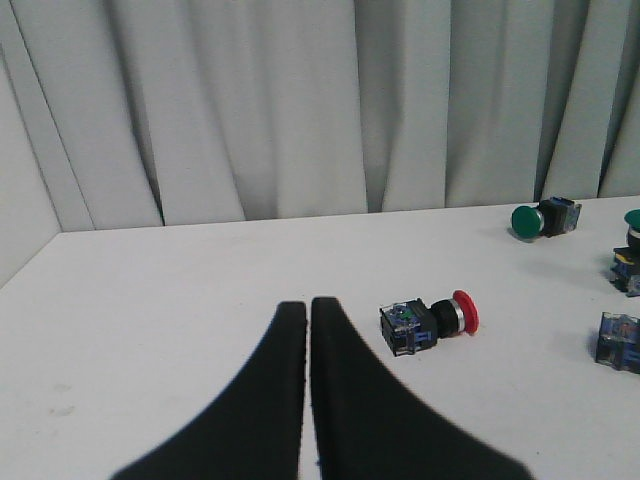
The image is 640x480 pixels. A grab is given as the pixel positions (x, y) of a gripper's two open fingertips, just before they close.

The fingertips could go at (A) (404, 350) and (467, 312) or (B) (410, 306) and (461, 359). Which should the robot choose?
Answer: B

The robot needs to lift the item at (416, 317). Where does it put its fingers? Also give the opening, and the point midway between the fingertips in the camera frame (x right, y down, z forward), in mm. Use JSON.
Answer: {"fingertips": [[378, 323], [481, 332]], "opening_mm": 90, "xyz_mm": [96, 98, 439]}

